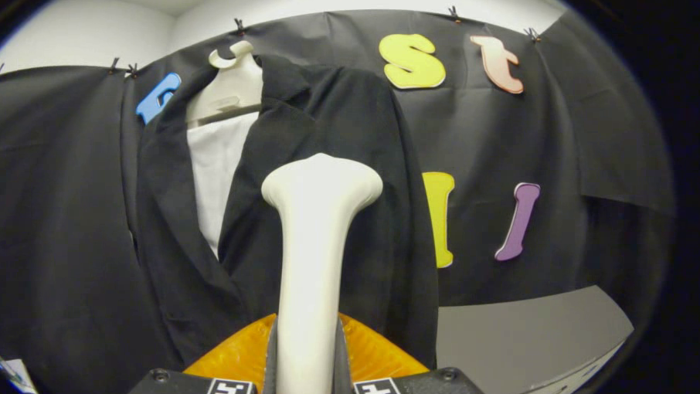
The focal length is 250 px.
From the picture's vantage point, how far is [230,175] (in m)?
0.255

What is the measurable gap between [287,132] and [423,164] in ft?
1.644

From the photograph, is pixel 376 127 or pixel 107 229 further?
pixel 107 229

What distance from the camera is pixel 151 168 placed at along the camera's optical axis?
0.801 ft

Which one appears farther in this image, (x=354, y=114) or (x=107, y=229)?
(x=107, y=229)

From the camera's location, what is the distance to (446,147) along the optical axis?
64.8 centimetres

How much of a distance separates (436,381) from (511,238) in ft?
2.523

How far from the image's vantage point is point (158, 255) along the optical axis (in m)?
0.261

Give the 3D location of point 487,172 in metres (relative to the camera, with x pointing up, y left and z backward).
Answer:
(0.088, -0.402, -0.640)

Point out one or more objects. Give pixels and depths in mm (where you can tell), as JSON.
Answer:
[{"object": "white hanger", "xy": [229, 82]}, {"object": "grey tabletop", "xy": [527, 337]}, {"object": "white garment steamer", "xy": [314, 267], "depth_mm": 121}, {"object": "black jacket", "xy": [339, 120], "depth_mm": 251}]

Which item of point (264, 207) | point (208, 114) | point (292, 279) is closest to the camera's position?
point (292, 279)

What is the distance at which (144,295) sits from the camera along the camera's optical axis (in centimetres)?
68.6

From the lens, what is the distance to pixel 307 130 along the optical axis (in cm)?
24.2

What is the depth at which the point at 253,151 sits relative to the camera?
232 mm

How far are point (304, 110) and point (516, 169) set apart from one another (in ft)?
2.203

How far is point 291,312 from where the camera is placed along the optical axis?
106mm

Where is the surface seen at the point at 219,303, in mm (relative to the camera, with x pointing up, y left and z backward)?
(-151, 157, -249)

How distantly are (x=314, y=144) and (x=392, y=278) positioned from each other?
0.175 meters
